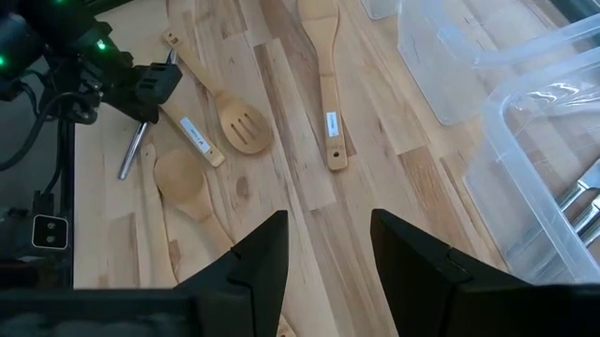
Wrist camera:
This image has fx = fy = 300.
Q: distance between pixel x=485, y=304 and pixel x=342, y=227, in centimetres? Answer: 31.3 centimetres
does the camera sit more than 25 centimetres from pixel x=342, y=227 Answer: yes
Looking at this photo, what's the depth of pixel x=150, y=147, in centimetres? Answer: 44.6 centimetres
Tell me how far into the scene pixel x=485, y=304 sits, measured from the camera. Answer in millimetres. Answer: 50 millimetres
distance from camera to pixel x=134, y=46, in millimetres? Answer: 533 millimetres
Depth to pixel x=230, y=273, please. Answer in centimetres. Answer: 6.1 centimetres
